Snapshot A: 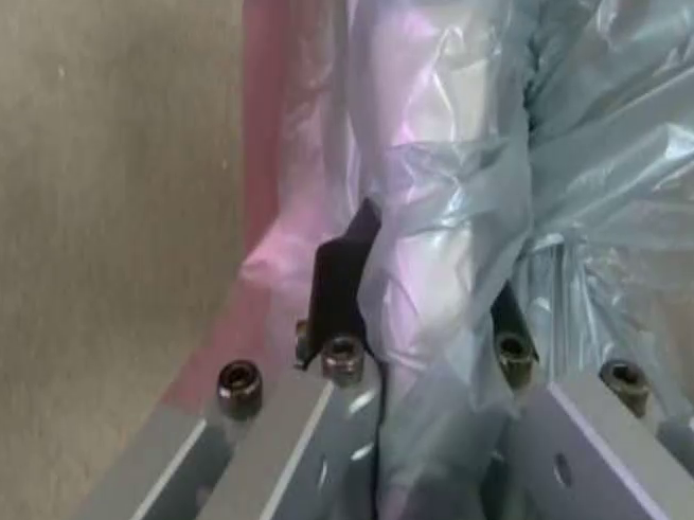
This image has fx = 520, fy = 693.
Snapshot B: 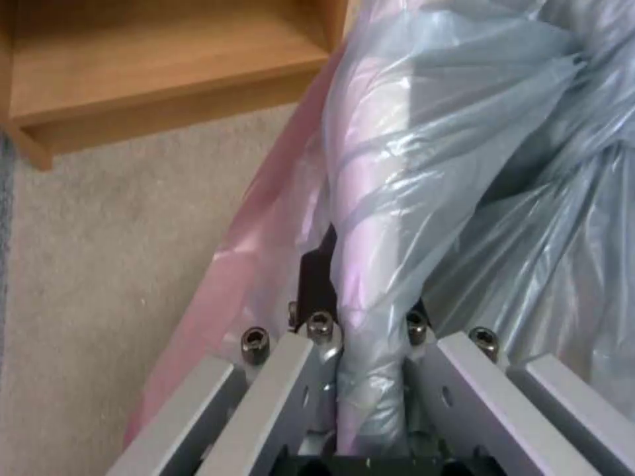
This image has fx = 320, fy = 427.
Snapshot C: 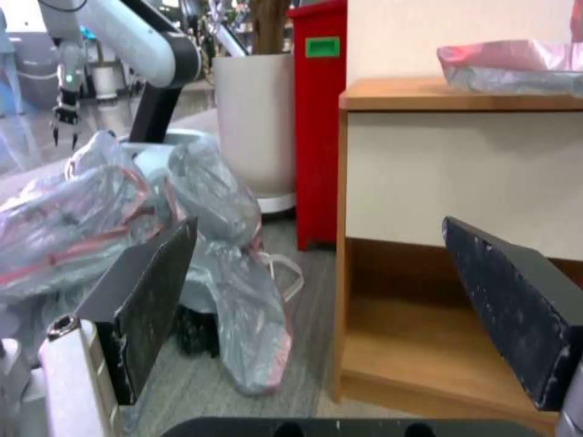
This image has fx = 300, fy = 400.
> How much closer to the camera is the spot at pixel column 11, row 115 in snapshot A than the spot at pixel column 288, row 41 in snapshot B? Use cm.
10.9 centimeters
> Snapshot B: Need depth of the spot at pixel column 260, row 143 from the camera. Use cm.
Around 44.7 centimeters
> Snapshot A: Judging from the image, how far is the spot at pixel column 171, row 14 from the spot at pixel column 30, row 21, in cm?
Around 8.7 centimeters
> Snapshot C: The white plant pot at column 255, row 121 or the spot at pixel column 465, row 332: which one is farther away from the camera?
The white plant pot at column 255, row 121
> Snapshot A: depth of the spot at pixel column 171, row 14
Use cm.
Around 34.2 centimeters
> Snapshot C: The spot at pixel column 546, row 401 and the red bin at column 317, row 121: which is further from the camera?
The red bin at column 317, row 121
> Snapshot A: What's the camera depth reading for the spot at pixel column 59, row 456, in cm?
Around 30.3 centimeters
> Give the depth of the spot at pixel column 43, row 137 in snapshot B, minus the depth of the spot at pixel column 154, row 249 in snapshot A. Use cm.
5.4 centimeters
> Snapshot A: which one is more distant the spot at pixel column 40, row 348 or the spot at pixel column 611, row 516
The spot at pixel column 40, row 348
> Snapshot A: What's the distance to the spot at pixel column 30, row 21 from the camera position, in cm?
Around 32.5 centimeters
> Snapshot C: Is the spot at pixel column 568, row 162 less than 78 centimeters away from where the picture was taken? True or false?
True
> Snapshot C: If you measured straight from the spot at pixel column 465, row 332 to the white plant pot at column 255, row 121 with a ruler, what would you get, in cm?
Around 75.5 centimeters
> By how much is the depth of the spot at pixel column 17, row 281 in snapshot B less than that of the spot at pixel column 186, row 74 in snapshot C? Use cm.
83.1 centimeters
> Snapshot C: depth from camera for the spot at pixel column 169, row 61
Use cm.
Around 109.3 centimeters
